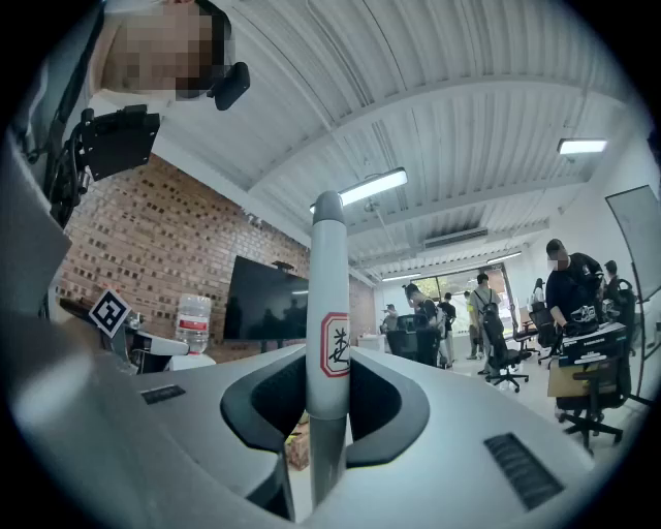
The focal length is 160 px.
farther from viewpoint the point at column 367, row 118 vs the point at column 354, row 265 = the point at column 354, row 265
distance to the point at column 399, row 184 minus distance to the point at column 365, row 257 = -319cm
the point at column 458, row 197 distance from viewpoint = 213cm
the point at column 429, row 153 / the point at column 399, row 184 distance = 72cm
